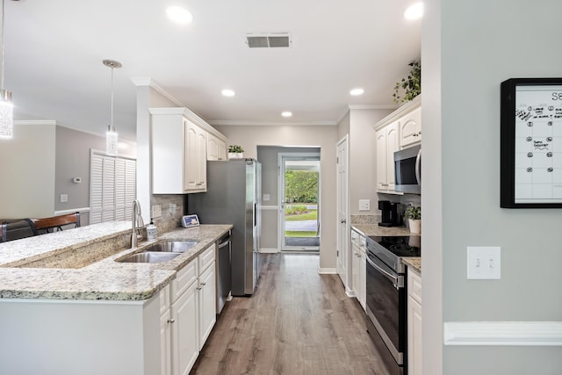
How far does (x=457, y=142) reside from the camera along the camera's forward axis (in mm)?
1016

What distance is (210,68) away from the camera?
2.48 metres

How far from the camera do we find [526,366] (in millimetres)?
1027

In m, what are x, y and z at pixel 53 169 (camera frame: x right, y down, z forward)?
(-3.97, -0.32, 4.83)

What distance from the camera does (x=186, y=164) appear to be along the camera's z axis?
2947mm

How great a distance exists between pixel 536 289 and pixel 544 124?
0.60 m

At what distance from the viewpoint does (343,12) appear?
5.50 ft

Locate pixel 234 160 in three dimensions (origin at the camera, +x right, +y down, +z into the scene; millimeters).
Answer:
(-606, -351, 3574)

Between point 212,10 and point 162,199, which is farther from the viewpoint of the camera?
point 162,199

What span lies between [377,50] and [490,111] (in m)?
1.39

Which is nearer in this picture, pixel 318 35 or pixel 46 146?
pixel 318 35

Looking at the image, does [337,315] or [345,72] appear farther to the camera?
[337,315]

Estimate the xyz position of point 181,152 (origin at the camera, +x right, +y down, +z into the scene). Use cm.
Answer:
(-103, -36, 286)

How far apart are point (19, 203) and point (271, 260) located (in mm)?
4582

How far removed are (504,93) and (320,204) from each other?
11.8 feet

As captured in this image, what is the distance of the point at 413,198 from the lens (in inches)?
121

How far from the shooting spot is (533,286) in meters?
1.01

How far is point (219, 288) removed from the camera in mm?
2975

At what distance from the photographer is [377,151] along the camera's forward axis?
11.3 feet

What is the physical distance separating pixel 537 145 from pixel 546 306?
0.59m

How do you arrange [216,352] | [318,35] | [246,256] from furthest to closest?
[246,256], [216,352], [318,35]

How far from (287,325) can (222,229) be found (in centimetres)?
124

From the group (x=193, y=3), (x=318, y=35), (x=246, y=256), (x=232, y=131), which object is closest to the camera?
(x=193, y=3)
